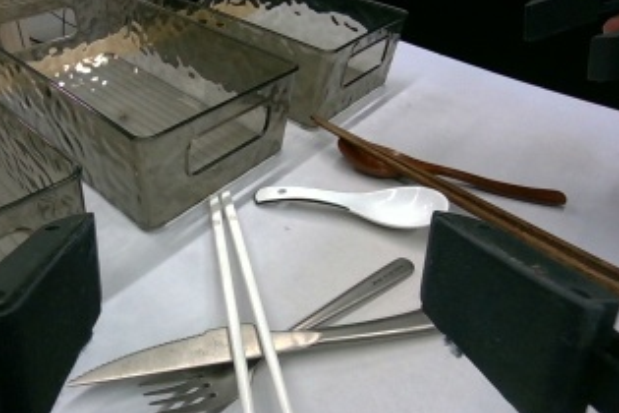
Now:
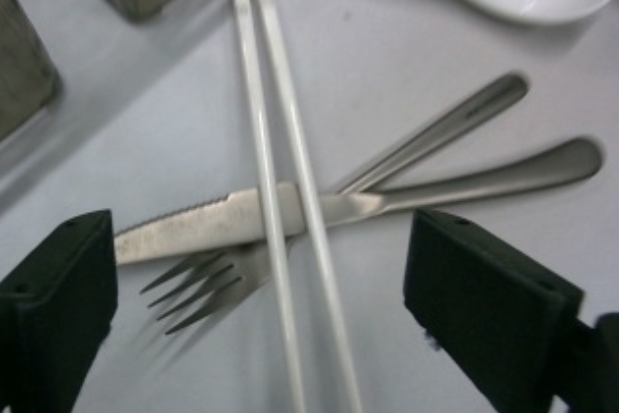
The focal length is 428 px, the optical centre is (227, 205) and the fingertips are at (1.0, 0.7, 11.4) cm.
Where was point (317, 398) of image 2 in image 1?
out of view
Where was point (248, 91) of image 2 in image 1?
[220, 268]
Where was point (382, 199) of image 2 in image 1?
[320, 334]
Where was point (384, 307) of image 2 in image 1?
out of view
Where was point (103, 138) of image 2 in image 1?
[119, 298]
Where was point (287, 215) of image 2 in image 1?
[248, 345]
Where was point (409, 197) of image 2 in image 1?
[340, 334]
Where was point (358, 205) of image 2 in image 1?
[302, 338]
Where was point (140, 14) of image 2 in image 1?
[151, 226]
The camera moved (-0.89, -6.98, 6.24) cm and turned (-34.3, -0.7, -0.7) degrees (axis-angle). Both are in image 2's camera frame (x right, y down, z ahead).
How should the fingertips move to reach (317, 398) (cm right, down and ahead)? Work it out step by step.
Match in image 1: out of view, so can't triangulate
Estimated depth ~ 15.9 cm
Right of the camera = (x - centre x) * depth / focal length = (317 - 227) * 15.9 / 428 = 3.3 cm
Down from the camera = (y - centre y) * depth / focal length = (398 - 205) * 15.9 / 428 = 7.2 cm
Offset = (right, down, depth) - fingertips = (3.3, 7.2, 15.9) - (1.0, 0.7, 11.4) = (2.3, 6.5, 4.5) cm
Would closing now pinch that exact spot? no
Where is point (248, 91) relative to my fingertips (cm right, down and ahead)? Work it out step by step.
Match in image 1: (220, 268)
Lens distortion: small
Corrected for the turn = (220, 268) rotated by (34.3, 0.7, 0.7) degrees = (226, -3)
Shift in y = -3 - 91 = -94 px
Pixels from centre = -3 - 205 = -208 px
Depth = (focal length * move down - pixels from centre * move ahead) / shift = (428 * (-6.98) - (-208) * 6.24) / (-94) = (-2987.44 - (-1297.92)) / (-94) = -1689.52 / (-94) = 18.0 cm
Right of the camera = (x - centre x) * depth / focal length = (248 - 227) * 18.0 / 428 = 0.9 cm
Down from the camera = (y - centre y) * depth / focal length = (91 - 205) * 18.0 / 428 = -4.8 cm
Offset = (right, down, depth) - fingertips = (0.9, -4.8, 18.0) - (1.0, 0.7, 11.4) = (-0.1, -5.5, 6.6) cm
Would closing now pinch that exact spot? no
